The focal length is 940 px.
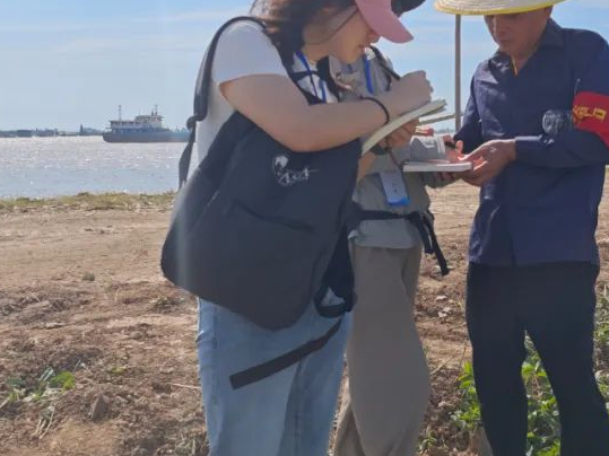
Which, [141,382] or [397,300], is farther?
[141,382]

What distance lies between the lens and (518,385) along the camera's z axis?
3.22 m

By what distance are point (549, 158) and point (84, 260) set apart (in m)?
5.25

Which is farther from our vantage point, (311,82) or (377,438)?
(377,438)

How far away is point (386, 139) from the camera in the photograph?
8.02ft

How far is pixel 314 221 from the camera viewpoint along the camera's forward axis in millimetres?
2143

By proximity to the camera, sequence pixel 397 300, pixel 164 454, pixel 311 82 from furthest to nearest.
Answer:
pixel 164 454 > pixel 397 300 > pixel 311 82

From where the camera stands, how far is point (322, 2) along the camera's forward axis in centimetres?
219

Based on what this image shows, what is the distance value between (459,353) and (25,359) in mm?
2021

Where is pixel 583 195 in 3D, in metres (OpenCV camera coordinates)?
(0.88, -0.10, 2.91)

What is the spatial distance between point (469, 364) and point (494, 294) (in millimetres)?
1346

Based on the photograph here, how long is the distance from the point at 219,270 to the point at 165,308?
337 centimetres

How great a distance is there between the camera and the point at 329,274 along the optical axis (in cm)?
243

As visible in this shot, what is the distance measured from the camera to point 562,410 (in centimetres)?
299

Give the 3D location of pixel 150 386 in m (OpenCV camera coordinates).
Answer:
(-0.66, 0.68, 4.22)

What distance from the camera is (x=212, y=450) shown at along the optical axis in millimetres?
2253

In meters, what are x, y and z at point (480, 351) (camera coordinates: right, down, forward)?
(0.60, 0.42, 3.18)

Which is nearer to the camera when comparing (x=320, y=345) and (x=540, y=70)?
(x=320, y=345)

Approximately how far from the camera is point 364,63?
2663 mm

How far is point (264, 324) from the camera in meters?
2.14

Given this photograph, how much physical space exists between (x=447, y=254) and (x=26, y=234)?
486cm

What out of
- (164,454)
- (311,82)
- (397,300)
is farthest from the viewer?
(164,454)

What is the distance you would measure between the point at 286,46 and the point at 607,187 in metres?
12.5
